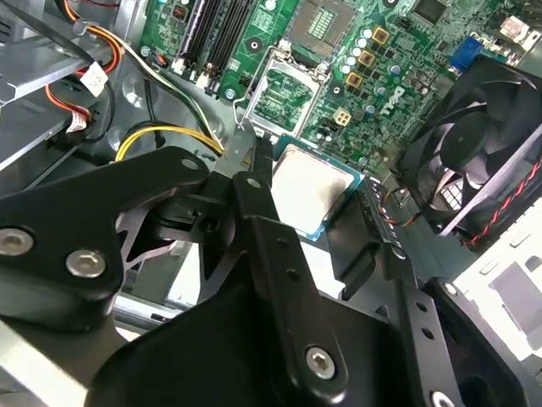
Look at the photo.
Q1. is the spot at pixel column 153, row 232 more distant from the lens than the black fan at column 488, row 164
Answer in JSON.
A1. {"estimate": false}

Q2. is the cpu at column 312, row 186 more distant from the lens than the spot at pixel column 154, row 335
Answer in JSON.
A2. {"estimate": true}

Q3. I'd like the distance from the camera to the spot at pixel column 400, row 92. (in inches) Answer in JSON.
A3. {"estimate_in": 11.9}

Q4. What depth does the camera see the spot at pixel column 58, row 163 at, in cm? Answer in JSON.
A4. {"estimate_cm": 28.1}

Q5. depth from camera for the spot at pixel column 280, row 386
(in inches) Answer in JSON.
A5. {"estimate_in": 2.4}

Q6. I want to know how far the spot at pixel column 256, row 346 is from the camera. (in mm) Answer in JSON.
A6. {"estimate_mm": 68}

